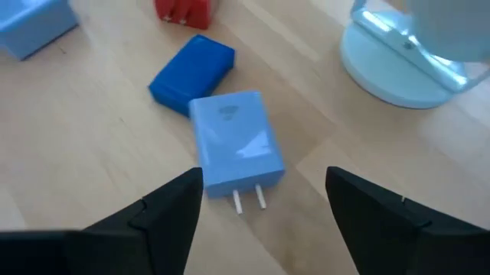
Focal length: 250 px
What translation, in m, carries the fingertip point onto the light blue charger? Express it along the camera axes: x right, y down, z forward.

(-0.016, -0.013, 0.028)

